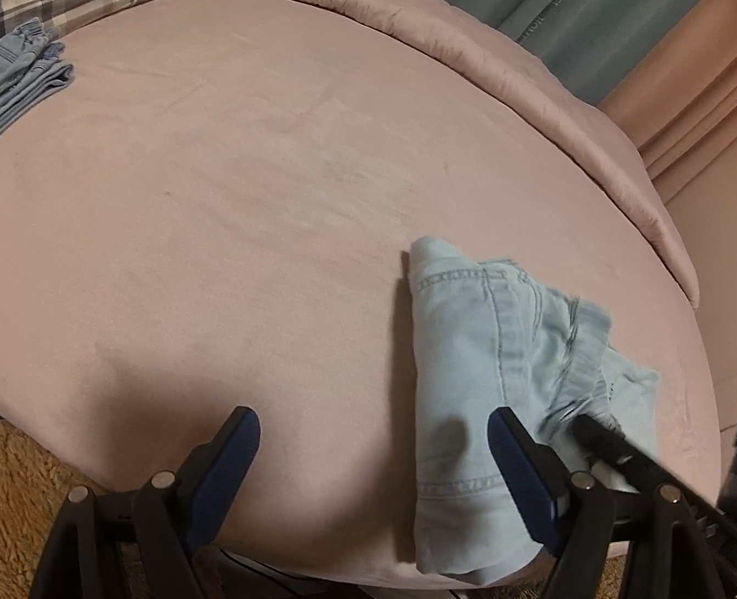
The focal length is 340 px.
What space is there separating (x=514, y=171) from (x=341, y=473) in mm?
408

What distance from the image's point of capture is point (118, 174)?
16.4 cm

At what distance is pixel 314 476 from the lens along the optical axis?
0.440 ft

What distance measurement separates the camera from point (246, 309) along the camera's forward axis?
0.159m

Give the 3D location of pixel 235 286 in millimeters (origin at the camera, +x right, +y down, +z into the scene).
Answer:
(-68, -7, 164)

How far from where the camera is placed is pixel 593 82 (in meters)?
0.909

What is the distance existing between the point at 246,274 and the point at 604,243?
0.531 metres

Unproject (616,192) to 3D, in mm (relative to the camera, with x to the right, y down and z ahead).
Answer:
(533, -245, 561)

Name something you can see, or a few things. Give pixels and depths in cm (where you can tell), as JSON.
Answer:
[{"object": "pink bed", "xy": [214, 211], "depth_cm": 18.1}, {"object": "tan fluffy rug", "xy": [6, 512]}, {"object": "pants", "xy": [465, 381], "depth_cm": 14.8}, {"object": "rolled quilt", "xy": [487, 42]}]

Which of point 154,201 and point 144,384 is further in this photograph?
point 154,201

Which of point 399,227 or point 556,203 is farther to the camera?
point 556,203

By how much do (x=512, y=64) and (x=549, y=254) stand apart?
0.684 metres

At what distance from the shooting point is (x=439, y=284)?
174 mm

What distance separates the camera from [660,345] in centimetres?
40.9

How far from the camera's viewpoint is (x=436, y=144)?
13.02 inches

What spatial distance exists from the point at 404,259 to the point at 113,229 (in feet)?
0.608

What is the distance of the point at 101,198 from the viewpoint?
0.498 feet
